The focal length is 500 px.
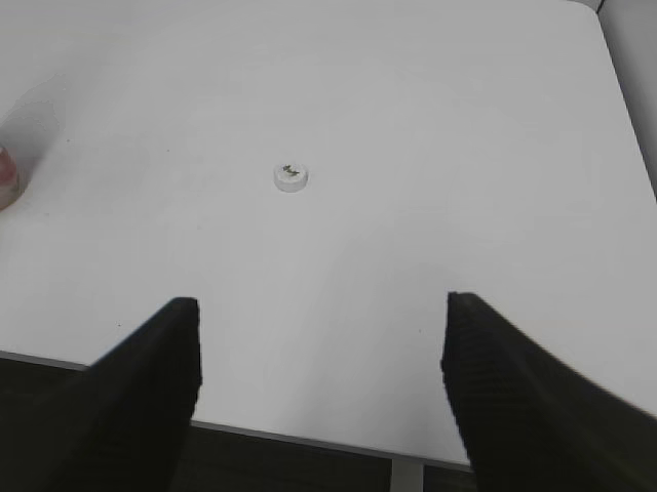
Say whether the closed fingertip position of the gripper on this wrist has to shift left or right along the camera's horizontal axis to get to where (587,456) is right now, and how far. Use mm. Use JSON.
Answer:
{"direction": "right", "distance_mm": 33}

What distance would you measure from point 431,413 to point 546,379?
0.283m

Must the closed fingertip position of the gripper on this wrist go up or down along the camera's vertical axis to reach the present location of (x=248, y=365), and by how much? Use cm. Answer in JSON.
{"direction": "down", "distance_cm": 7.3}

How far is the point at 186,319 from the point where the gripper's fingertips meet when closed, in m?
0.033

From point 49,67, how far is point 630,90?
633mm

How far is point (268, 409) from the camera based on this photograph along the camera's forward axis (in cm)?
34.1

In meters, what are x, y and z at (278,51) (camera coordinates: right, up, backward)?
(-0.058, 0.196, -0.566)

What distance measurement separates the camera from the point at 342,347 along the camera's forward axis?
368 millimetres

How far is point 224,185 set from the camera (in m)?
0.451

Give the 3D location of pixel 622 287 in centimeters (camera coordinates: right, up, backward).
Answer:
(23.4, -4.9, -40.8)

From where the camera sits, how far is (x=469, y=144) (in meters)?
0.496

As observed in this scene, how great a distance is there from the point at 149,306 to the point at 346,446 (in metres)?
0.175

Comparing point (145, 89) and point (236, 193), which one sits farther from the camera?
point (145, 89)

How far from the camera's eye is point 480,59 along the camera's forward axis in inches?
22.65

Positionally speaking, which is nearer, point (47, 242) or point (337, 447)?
point (337, 447)

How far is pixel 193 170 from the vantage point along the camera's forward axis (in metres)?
0.460

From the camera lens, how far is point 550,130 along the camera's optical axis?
512 millimetres

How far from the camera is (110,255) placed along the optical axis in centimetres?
40.4

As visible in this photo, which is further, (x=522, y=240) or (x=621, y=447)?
(x=522, y=240)

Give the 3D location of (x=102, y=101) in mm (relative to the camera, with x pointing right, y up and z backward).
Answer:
(-228, 125, -506)

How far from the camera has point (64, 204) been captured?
431mm

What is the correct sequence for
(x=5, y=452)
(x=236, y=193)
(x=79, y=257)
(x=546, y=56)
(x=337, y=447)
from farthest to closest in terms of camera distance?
1. (x=546, y=56)
2. (x=236, y=193)
3. (x=79, y=257)
4. (x=337, y=447)
5. (x=5, y=452)

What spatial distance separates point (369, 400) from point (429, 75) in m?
0.363

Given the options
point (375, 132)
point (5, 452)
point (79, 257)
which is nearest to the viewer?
point (5, 452)

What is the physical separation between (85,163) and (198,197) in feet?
0.363

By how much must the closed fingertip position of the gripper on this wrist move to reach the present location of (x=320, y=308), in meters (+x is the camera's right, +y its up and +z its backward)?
(-0.006, -0.037, -0.265)

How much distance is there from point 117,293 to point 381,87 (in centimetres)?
33.2
